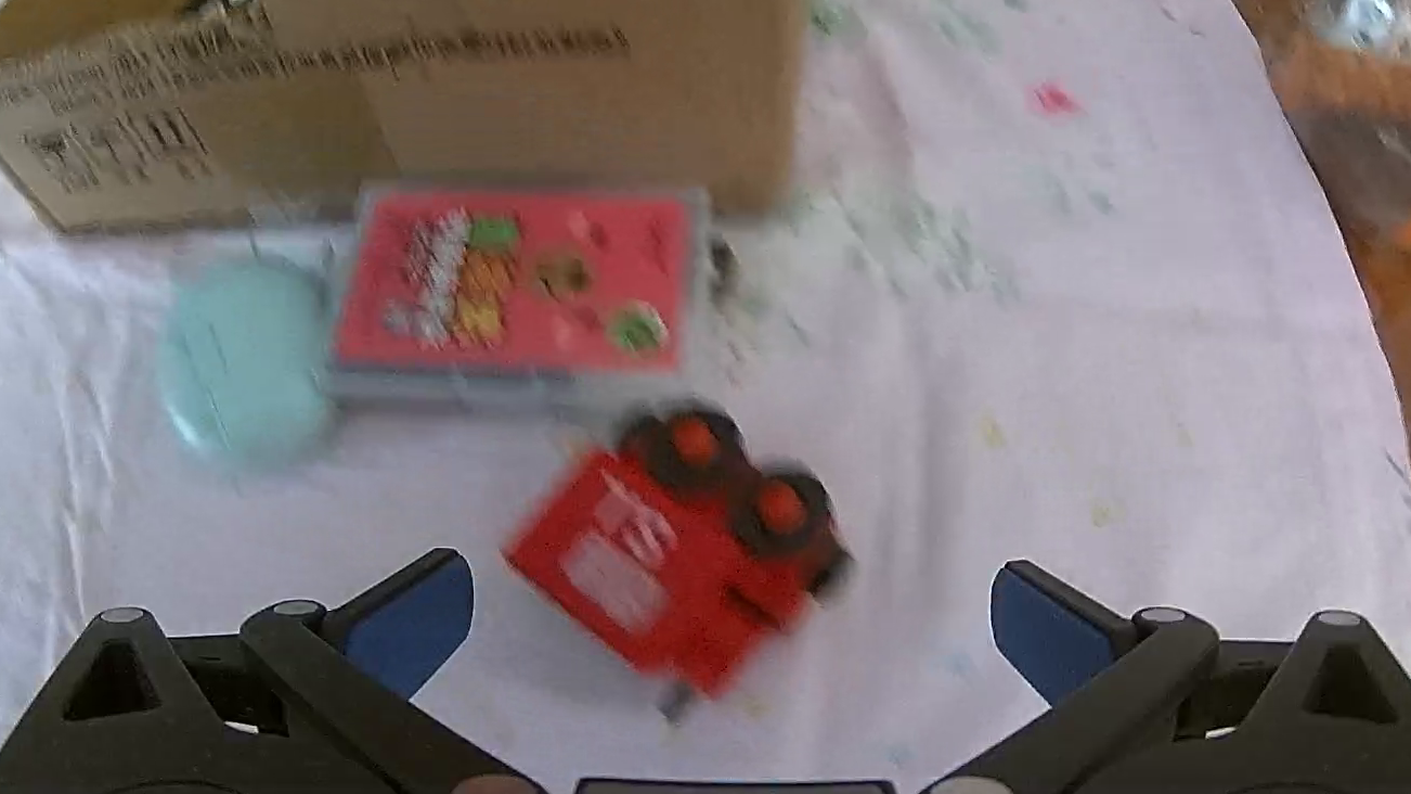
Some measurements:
Is the small red-wheeled toy at (x=686, y=553) more than 30 millimetres in width?
Yep
Down or up in the picture: which way must the small red-wheeled toy at (x=686, y=553) go to end up at the shallow cardboard box at (x=613, y=45)?
Up
